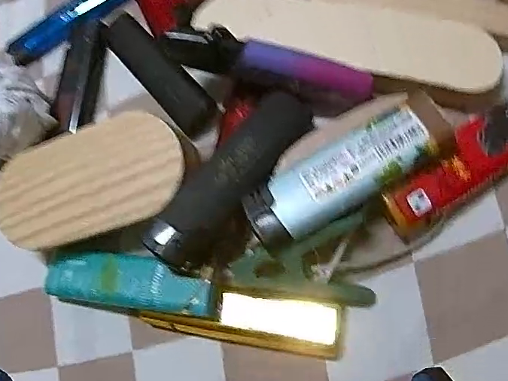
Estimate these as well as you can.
(1) Is pulling the teal lighter @ column 126, row 282 to the left in the photo a way to move it away from the green clip @ column 285, row 272?
A: yes
B: no
Solution: A
(2) Measured horizontally, which side edge of the photo is a shorter distance from the teal lighter @ column 126, row 282: left or right?
A: left
B: right
Solution: A
